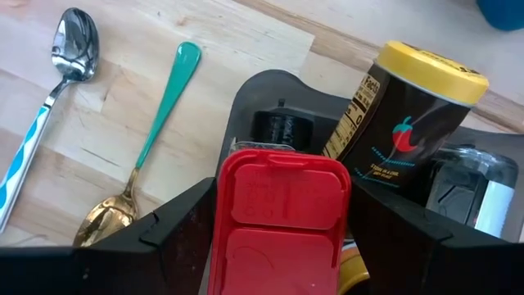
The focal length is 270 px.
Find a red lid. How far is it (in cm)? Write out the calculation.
Position in the image: (282, 203)
Edges: (215, 220), (344, 232)
Size in the image = √((344 - 215)² + (232 - 220)²) = 130 px
Real size ≈ 4.3 cm
Depth = focal length × real size / size in the image = 270 × 4.3 / 130 = 8.9 cm
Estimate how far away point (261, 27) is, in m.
0.221
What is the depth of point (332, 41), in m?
0.219
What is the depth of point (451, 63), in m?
0.113
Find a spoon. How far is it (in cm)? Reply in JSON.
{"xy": [111, 215], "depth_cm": 21.3}
